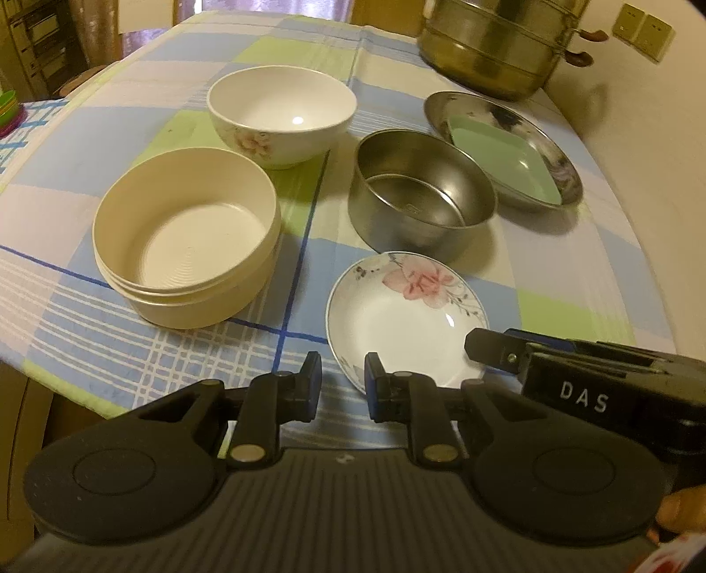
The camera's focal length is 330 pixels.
[INFO] far object the point at x=411, y=515 vs the point at x=383, y=239: the point at x=383, y=239
[INFO] depth to the point at x=306, y=323: 8.1 inches
[INFO] sensor-to-point at x=176, y=374 distance: 6.7 inches
[INFO] the point at x=515, y=102 minus the point at x=578, y=232 depth: 7.1 inches
